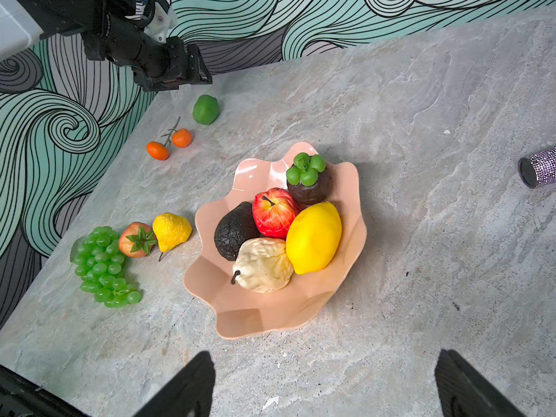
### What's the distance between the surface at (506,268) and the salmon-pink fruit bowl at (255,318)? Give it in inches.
11.2in.

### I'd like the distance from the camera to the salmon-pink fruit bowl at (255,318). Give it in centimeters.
31.7cm.

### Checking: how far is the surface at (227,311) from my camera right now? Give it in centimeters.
33.2cm.

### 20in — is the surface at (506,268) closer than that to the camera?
Yes.

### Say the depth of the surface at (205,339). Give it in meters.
0.384m.

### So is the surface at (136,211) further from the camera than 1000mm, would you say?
No.

